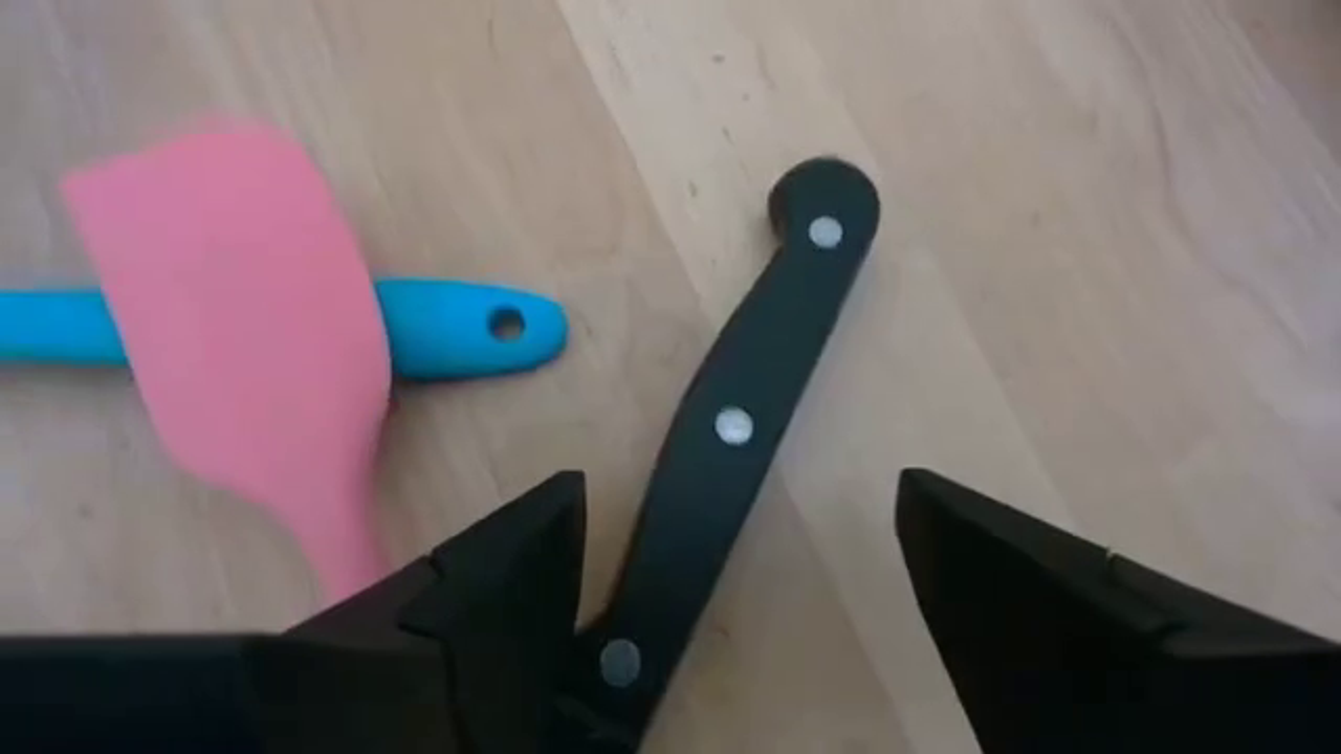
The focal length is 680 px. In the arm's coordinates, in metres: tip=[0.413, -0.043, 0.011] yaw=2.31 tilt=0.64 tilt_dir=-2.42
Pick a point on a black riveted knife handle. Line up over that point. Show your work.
Black riveted knife handle: at (732, 419)
Going straight down, the gripper lands at: (741, 494)
Offset right in the picture ~ -0.002 m
Offset up in the picture ~ 0.011 m
Picture right, in the arm's axes = (cos(yaw), sin(yaw)) = (cos(2.31), sin(2.31)) = (-0.674, 0.739)
Picture up, in the arm's axes = (-sin(yaw), cos(yaw)) = (-0.739, -0.674)
Move = offset right * picture right + offset up * picture up = -0.002 * (-0.674, 0.739) + 0.011 * (-0.739, -0.674) = (-0.007, -0.009) m
New position = tip + move = (0.413, -0.043) + (-0.007, -0.009) = (0.406, -0.052) m
Length of the move = sqrt((-0.007)**2 + (-0.009)**2) = 0.011 m
Already lined up (within 0.02 m)? 0.011 < 0.02, so yes
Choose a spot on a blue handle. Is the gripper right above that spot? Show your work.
Blue handle: at (472, 325)
Going straight down, the gripper lands at: (741, 494)
Offset right in the picture ~ -0.046 m
Offset up in the picture ~ 0.030 m
Picture right, in the arm's axes = (cos(yaw), sin(yaw)) = (cos(2.31), sin(2.31)) = (-0.674, 0.739)
Picture up, in the arm's axes = (-sin(yaw), cos(yaw)) = (-0.739, -0.674)
Move = offset right * picture right + offset up * picture up = -0.046 * (-0.674, 0.739) + 0.030 * (-0.739, -0.674) = (0.009, -0.054) m
New position = tip + move = (0.413, -0.043) + (0.009, -0.054) = (0.422, -0.097) m
Length of the move = sqrt(0.009**2 + (-0.054)**2) = 0.055 m
Lined up (within 0.02 m)? 0.055 >= 0.02, so no
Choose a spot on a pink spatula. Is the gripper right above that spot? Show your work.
Pink spatula: at (254, 315)
Going straight down, the gripper lands at: (741, 494)
Offset right in the picture ~ -0.078 m
Offset up in the picture ~ 0.028 m
Picture right, in the arm's axes = (cos(yaw), sin(yaw)) = (cos(2.31), sin(2.31)) = (-0.674, 0.739)
Picture up, in the arm's axes = (-sin(yaw), cos(yaw)) = (-0.739, -0.674)
Move = offset right * picture right + offset up * picture up = -0.078 * (-0.674, 0.739) + 0.028 * (-0.739, -0.674) = (0.032, -0.077) m
New position = tip + move = (0.413, -0.043) + (0.032, -0.077) = (0.445, -0.120) m
Length of the move = sqrt(0.032**2 + (-0.077)**2) = 0.083 m
Lined up (within 0.02 m)? 0.083 >= 0.02, so no
